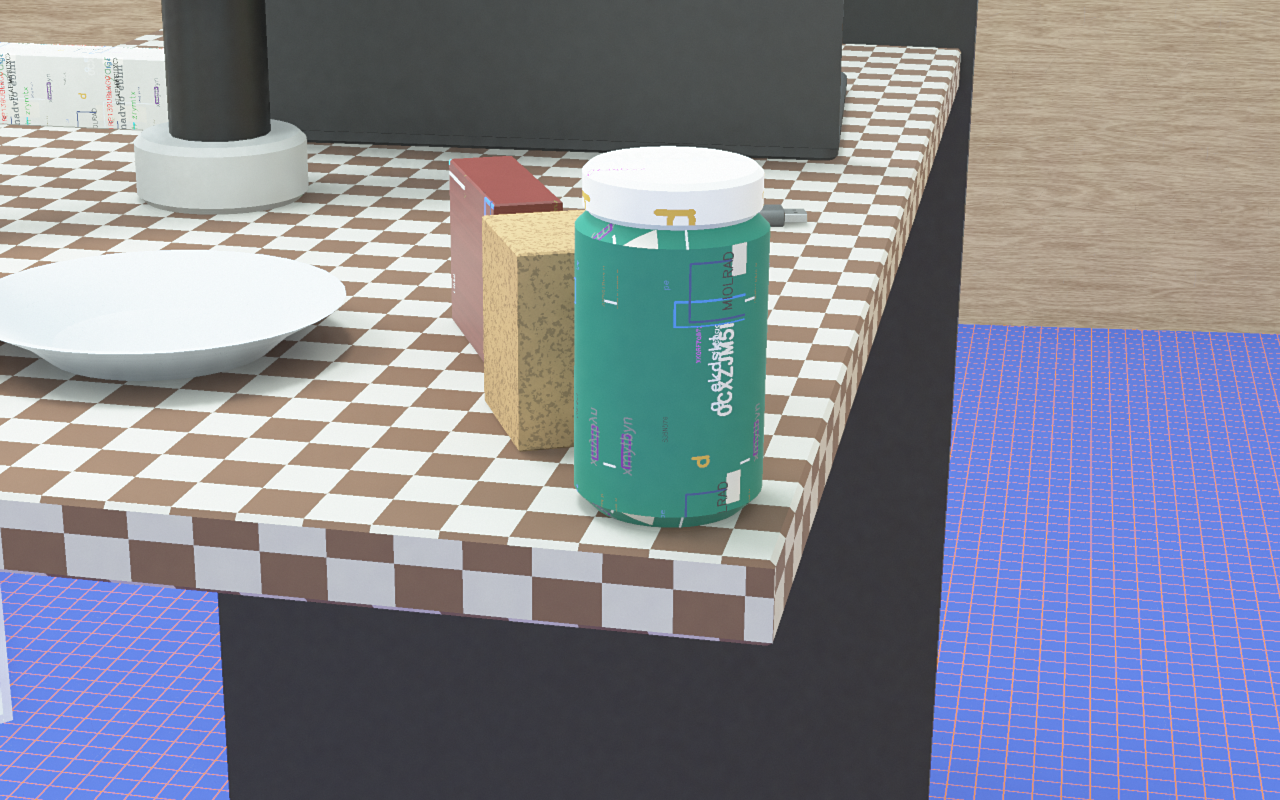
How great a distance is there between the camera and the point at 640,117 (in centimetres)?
123.9

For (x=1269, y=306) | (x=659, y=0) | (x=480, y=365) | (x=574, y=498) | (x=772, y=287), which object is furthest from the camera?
(x=1269, y=306)

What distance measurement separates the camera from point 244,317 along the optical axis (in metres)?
0.91

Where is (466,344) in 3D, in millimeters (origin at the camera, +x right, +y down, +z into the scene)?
(-73, -23, 893)

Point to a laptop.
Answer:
(562, 74)

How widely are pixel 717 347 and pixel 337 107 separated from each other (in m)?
0.63

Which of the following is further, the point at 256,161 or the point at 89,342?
the point at 256,161

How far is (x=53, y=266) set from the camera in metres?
0.93

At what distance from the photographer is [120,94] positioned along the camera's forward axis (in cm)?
129.4

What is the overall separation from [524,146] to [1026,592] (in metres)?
1.84

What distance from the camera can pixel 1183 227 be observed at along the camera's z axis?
13.376 ft

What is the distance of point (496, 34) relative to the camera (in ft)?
4.00

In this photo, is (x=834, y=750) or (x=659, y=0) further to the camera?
(x=834, y=750)

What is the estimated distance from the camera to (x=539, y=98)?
123.9cm

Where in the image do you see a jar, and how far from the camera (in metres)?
[670, 335], 0.675 metres

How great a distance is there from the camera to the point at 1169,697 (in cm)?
264.6

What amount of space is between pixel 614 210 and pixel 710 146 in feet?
1.91

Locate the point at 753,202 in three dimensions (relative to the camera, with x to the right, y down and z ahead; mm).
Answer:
(36, -63, 679)

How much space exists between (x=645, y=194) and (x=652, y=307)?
0.04 meters
